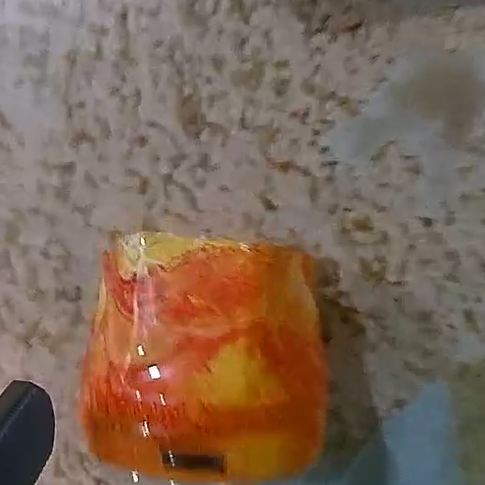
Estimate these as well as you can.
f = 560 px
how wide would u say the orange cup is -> 6cm, roughly.
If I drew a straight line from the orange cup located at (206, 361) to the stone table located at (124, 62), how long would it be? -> Roughly 11cm.
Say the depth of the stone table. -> I'd say 17cm.
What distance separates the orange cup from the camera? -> About 11cm.
